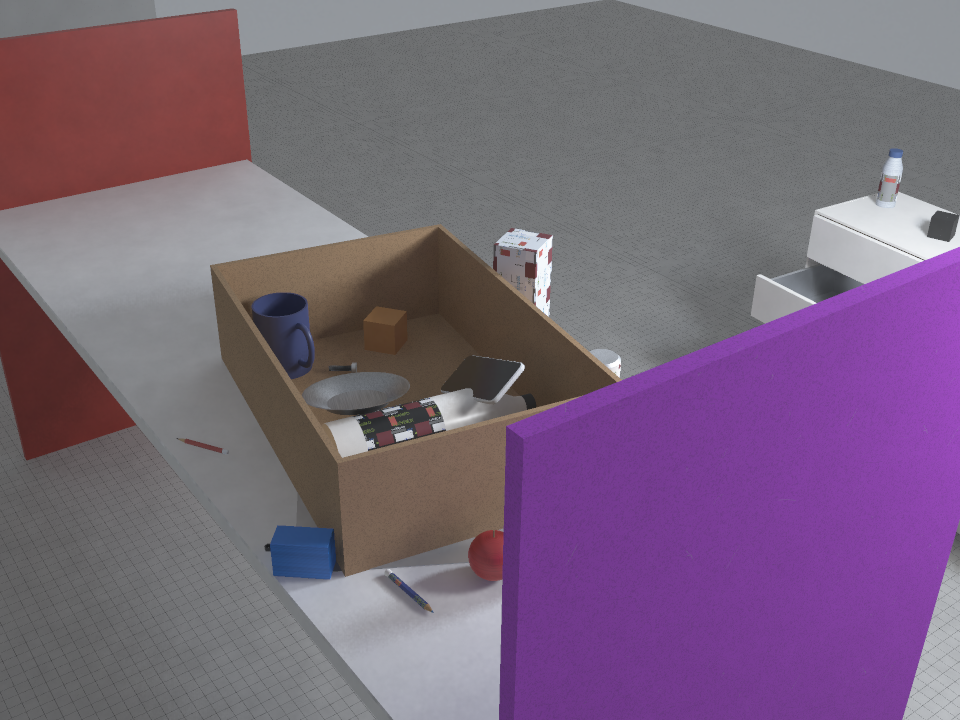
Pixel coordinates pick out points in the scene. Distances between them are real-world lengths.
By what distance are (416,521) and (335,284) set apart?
23.71 inches

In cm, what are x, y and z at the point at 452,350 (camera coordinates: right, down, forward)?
(-4.6, -1.6, 183.2)

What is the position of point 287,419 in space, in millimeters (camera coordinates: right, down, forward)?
(-256, 79, 1449)

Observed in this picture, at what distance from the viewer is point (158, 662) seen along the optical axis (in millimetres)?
2069

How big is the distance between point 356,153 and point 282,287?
9.581 ft

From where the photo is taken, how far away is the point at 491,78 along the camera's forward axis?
18.485 ft

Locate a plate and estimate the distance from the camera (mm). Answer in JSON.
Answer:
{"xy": [356, 392], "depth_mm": 1573}

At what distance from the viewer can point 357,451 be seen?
1456 millimetres

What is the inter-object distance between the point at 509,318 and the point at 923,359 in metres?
0.739

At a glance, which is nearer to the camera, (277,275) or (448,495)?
(448,495)

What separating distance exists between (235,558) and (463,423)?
101.4 cm

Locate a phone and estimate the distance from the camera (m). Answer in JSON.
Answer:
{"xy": [484, 378], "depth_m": 1.556}

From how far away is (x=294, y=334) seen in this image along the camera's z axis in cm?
171.1

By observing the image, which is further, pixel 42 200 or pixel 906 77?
pixel 906 77

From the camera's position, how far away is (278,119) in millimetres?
5000

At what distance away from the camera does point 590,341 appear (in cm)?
318.6

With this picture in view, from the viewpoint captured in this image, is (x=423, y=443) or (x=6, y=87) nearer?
(x=423, y=443)

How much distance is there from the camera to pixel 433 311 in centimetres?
194.3

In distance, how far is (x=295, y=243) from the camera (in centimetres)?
222.0
